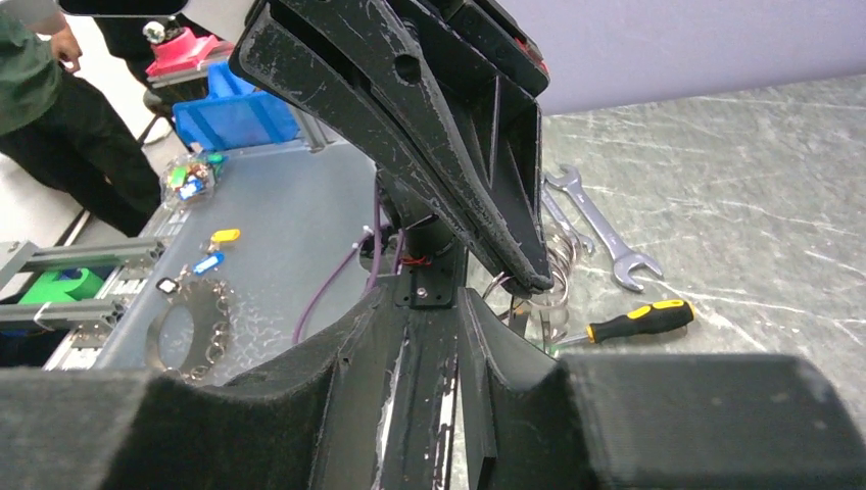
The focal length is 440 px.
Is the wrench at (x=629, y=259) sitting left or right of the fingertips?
right
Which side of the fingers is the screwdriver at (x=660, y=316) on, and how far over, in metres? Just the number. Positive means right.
0.217
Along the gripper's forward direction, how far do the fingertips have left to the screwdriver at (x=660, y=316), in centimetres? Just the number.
13.9
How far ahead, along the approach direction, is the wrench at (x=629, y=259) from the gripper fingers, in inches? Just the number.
8.9
